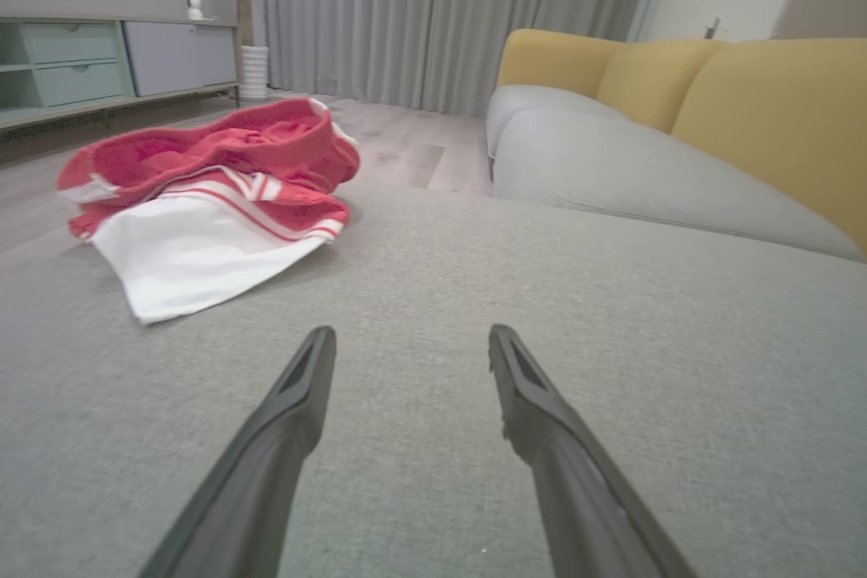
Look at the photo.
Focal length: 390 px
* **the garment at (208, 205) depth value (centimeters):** 27
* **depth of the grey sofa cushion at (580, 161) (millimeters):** 755
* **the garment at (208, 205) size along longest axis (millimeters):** 214
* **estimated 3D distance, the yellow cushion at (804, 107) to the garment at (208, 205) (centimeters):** 124
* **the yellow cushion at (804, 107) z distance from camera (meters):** 0.84
